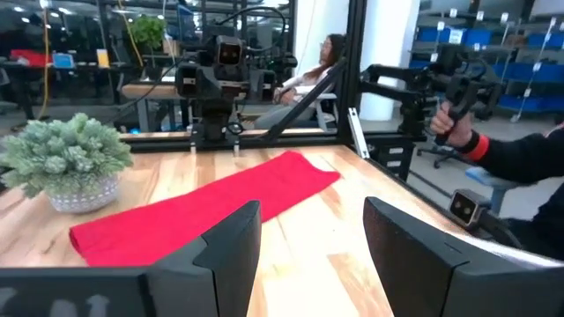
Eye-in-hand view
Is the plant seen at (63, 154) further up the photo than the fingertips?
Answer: Yes
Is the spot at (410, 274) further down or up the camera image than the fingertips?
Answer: Down
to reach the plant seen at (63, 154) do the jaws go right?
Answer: No
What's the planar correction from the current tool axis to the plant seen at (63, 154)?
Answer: 12.2 inches left; 2.6 inches down
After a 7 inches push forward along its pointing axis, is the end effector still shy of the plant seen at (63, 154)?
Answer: Yes
